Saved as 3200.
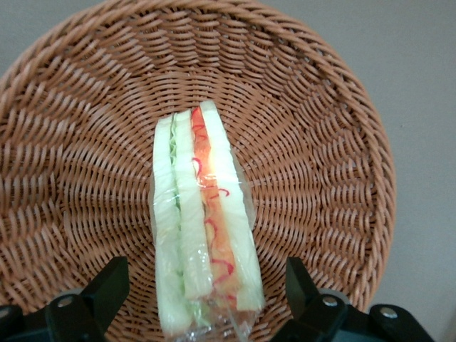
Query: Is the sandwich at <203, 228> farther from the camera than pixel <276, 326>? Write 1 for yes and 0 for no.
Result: 0
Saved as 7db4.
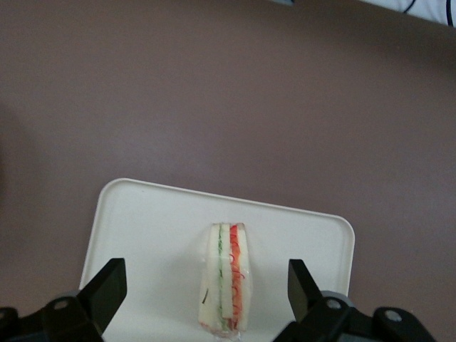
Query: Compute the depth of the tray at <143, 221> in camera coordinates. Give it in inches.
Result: About 15.7 inches from the camera.
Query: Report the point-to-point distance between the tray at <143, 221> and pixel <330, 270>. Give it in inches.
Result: Approximately 11.3 inches.
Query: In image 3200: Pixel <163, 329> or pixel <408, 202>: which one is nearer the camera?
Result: I'd say pixel <163, 329>.
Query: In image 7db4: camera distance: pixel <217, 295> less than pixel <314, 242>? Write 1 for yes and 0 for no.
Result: 1
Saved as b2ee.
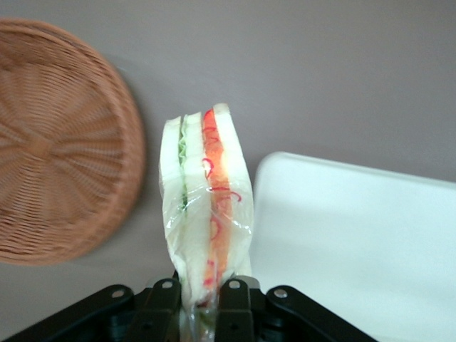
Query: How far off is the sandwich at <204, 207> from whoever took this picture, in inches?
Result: 5.9 inches from the camera.
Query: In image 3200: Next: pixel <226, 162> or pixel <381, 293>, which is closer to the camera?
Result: Looks like pixel <226, 162>.
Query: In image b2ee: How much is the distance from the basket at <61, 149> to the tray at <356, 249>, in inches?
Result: The distance is about 17.1 inches.
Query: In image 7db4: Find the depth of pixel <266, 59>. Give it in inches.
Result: The depth is 17.5 inches.
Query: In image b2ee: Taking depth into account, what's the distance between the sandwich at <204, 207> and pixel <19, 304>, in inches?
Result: Somewhere around 16.8 inches.
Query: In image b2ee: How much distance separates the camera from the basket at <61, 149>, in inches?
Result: I'd say 14.5 inches.
